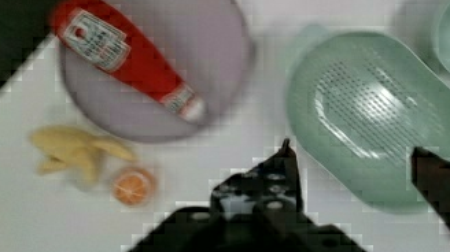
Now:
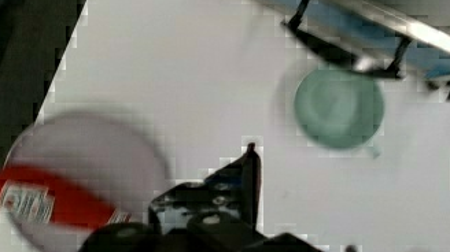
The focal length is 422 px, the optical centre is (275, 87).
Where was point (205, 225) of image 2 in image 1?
on the gripper
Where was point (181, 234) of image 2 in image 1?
on the gripper
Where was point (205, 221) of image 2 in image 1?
on the gripper
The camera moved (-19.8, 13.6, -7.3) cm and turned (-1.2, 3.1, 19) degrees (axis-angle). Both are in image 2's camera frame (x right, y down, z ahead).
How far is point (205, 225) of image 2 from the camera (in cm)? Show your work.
In image 1: it moves with the camera, so can't triangulate
Estimated depth ≈ 10.0 cm
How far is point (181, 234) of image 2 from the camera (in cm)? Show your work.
In image 1: it moves with the camera, so can't triangulate
Estimated depth ≈ 10.5 cm
